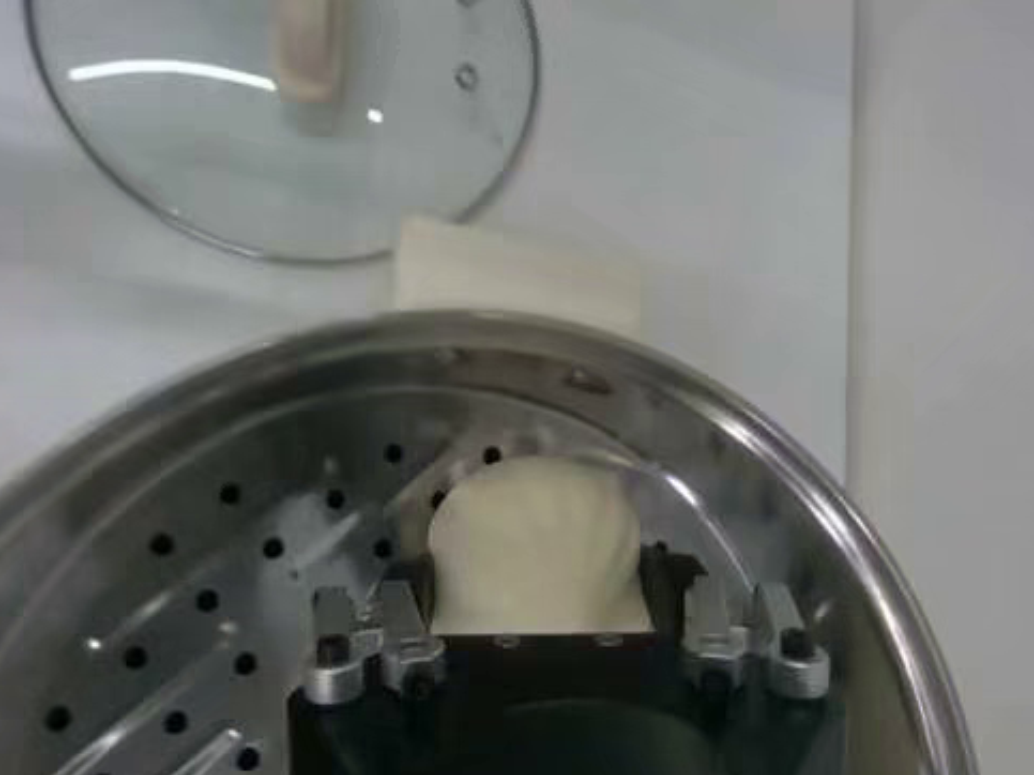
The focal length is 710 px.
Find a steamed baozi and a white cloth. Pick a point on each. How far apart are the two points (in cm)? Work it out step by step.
Steamed baozi: pixel (531, 553), depth ≈ 22.5 cm
White cloth: pixel (514, 275), depth ≈ 21.0 cm
Difference in the image plane ≈ 8.6 cm
Depth difference = 22.5 - 21.0 = 1.5 cm
Straight-line distance = √(difference in the image plane² + depth difference²) = √(8.6² + 1.5²) = 8.7 cm
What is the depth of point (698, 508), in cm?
26.0
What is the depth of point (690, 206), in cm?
46.3
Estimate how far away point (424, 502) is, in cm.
24.3
